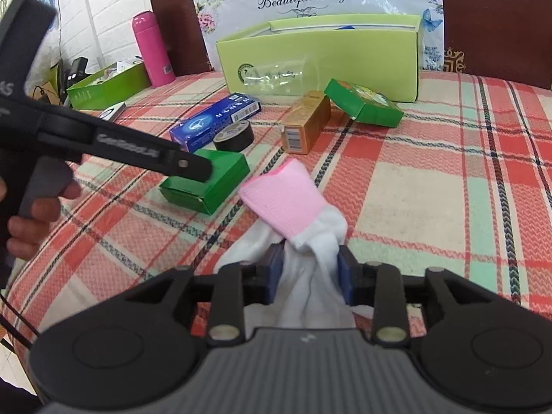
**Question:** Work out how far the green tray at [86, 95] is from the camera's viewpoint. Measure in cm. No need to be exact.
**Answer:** 55

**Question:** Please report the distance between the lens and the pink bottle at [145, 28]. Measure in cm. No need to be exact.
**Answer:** 51

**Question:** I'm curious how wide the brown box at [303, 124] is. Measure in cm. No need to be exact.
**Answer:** 4

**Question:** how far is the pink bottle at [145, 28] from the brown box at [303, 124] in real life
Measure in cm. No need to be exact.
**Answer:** 54

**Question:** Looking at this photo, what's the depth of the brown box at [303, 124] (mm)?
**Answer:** 249

